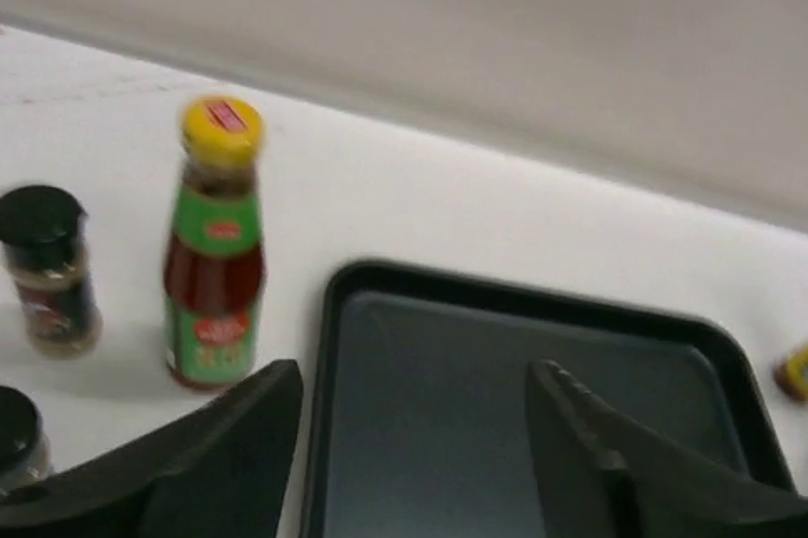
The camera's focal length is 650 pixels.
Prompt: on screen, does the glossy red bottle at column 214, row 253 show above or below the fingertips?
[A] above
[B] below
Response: A

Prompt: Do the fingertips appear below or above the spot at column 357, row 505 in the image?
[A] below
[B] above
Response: B

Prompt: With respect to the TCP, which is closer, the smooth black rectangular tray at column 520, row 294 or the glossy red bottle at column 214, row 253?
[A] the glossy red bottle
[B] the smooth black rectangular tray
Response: A

